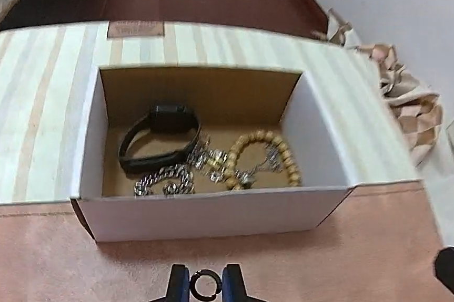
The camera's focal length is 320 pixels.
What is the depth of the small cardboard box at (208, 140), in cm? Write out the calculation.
Actual size ≈ 13.5 cm
Endpoints: (205, 67), (212, 237)
Apparent size = sqrt((212 - 205)^2 + (237 - 67)^2) = 170 px
Depth = focal length * actual size / apparent size = 320 * 13.5 / 170 = 25.4 cm
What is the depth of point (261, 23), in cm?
125.6
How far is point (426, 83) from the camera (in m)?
0.745
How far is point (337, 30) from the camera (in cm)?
85.3
